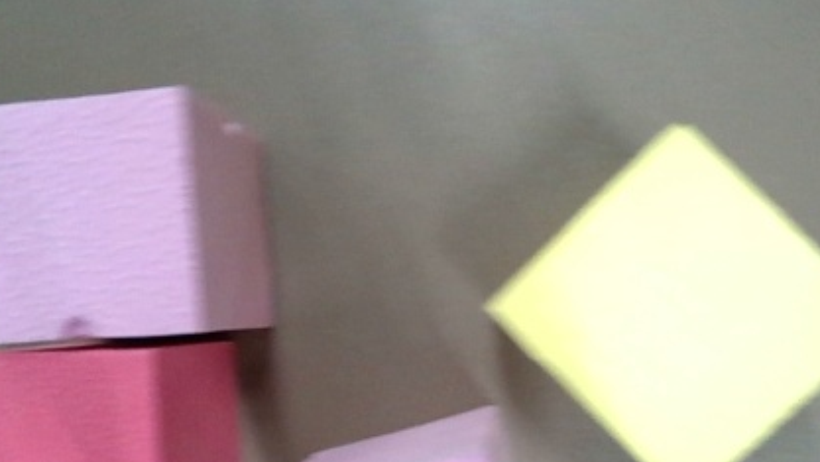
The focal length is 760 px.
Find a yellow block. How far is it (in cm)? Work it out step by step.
Position in the image: (687, 313)
Edge pixels: (583, 209), (789, 415)
Size in the image = √((789 − 583)² + (415 − 209)²) = 291 px
Physical size ≈ 6.4 cm
Depth = focal length × physical size / size in the image = 760 × 6.4 / 291 = 16.7 cm
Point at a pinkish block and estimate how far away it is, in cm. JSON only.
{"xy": [93, 457], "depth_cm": 19.0}
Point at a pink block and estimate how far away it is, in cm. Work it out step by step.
Position in the image: (115, 215)
Edge pixels: (103, 95), (125, 336)
Size in the image = √((125 − 103)² + (336 − 95)²) = 242 px
Physical size ≈ 5.9 cm
Depth = focal length × physical size / size in the image = 760 × 5.9 / 242 = 18.5 cm
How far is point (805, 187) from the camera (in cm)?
21.8
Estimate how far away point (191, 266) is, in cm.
18.4
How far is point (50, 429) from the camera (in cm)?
19.1
